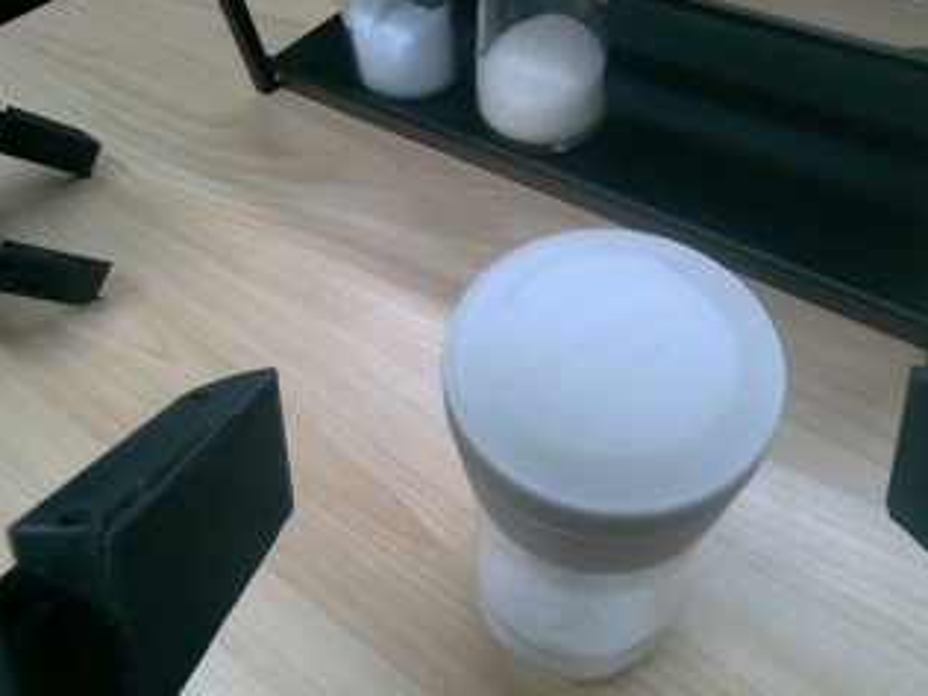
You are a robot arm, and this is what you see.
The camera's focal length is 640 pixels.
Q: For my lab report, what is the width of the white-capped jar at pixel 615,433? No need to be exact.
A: Approximately 5 centimetres
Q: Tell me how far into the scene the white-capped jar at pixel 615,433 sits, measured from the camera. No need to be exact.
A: Approximately 10 centimetres
